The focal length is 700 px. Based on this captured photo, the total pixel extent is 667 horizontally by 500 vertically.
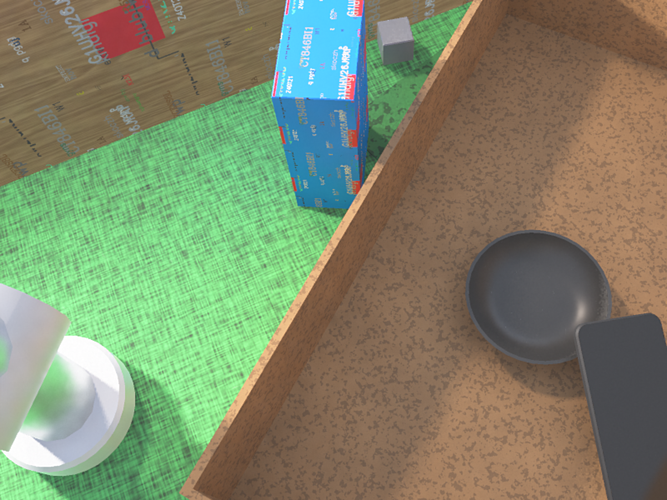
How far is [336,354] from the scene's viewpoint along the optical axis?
2.101 feet

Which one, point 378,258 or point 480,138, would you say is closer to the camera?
point 378,258

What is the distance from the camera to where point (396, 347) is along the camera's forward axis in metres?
0.639

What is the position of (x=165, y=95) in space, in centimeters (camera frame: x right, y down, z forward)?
(-28.5, -26.2, 119.4)

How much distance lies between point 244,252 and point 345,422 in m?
0.195

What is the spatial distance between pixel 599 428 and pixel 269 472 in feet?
0.903

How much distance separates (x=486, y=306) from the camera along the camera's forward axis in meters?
0.641

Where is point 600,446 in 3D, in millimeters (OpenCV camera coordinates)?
(215, 158, 566)

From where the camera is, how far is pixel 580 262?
25.25 inches

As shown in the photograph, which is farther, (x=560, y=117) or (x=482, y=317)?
(x=560, y=117)

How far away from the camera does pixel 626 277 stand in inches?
25.65

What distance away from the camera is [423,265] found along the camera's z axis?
67.0 centimetres

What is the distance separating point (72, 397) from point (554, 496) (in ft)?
1.314

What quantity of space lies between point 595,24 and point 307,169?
35.3 centimetres

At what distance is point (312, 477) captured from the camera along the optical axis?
59.8cm

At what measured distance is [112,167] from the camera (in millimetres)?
744

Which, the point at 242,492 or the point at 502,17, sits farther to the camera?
the point at 502,17
